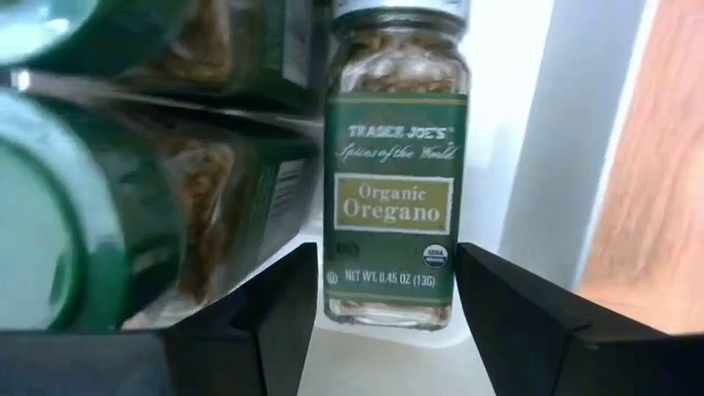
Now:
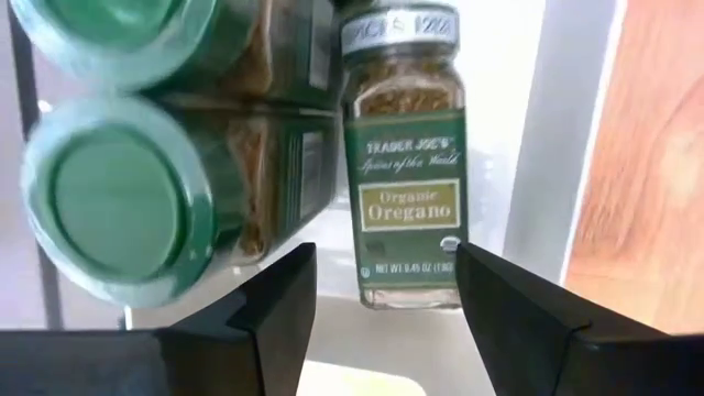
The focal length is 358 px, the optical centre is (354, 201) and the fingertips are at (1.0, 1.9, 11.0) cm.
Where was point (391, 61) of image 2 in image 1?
[387, 30]
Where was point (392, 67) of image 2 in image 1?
[387, 38]
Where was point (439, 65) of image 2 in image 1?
[443, 43]
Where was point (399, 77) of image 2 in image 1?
[395, 50]
